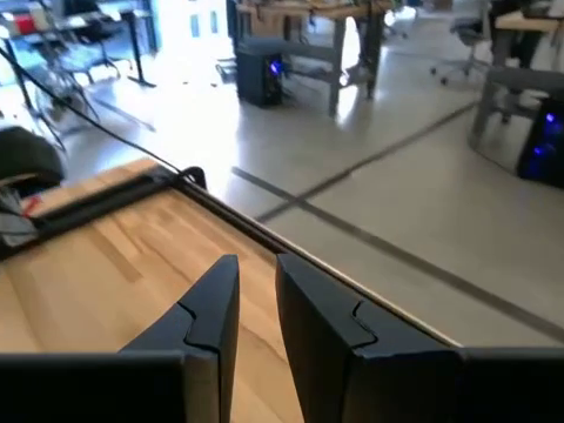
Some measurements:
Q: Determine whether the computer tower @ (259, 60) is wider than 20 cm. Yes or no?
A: yes
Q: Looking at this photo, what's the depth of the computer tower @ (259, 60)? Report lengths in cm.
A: 341 cm
